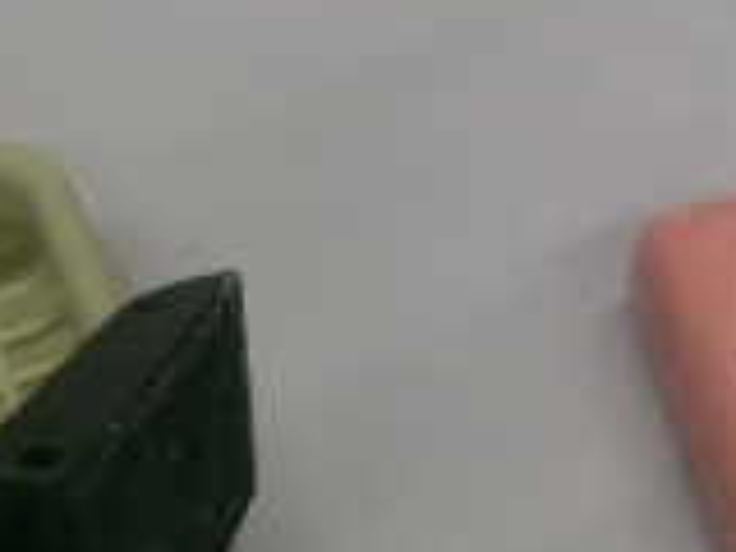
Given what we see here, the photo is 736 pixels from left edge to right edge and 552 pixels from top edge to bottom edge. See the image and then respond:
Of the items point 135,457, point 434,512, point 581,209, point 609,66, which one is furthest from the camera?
point 609,66

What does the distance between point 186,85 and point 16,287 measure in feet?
0.246

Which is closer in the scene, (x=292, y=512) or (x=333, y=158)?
(x=292, y=512)

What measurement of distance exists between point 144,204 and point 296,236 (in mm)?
37

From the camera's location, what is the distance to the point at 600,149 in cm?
23.7

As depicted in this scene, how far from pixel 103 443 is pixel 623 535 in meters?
0.140

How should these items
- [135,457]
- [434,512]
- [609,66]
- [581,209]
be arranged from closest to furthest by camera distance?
[135,457]
[434,512]
[581,209]
[609,66]

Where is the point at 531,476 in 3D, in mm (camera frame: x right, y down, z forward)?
(33, 40, 196)

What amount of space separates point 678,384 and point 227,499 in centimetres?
11.4

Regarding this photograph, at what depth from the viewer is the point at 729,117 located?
0.787ft

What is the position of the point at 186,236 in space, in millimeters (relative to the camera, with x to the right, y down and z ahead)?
(-40, -9, 232)

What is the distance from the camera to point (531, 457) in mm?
198

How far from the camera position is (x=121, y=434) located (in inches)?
2.92

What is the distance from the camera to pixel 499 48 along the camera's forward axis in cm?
25.7

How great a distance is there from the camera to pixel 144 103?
25.4 cm

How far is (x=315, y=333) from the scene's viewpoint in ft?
0.710

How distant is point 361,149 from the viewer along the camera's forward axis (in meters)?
0.242

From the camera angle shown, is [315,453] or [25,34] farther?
[25,34]

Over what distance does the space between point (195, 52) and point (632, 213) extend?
0.388 feet

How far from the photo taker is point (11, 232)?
208mm

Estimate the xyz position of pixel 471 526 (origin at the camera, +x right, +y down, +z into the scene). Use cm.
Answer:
(2.0, 4.8, 19.2)

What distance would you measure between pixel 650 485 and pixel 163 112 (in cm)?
14.6
